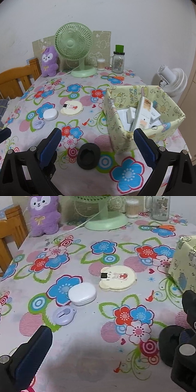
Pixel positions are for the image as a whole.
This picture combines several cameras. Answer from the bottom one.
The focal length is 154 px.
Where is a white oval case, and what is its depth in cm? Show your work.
Pixel: (82, 294)
Edges: (69, 298), (96, 289)
Size in the image = sqrt((96 - 69)**2 + (298 - 289)**2) = 28 px
Physical size ~ 5.3 cm
Distance from the camera = focal length * physical size / size in the image = 154 * 5.3 / 28 = 29.1 cm
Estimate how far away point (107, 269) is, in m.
0.345
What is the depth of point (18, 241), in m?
0.592
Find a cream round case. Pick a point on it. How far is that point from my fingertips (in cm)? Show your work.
Where the fingertips would meet: at (114, 323), depth ~ 13.1 cm
Cream round case: at (118, 278), depth ~ 31.7 cm
Ahead = object depth - fingertip depth = 31.7 - 13.1 = 18.6 cm
Right of the fingertips ~ 0.7 cm
Down from the fingertips ~ -4.4 cm
Total distance = sqrt(ahead**2 + right**2 + down**2) = sqrt(18.6**2 + 0.7**2 + (-4.4)**2) = 19.1 cm
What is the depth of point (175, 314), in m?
0.254
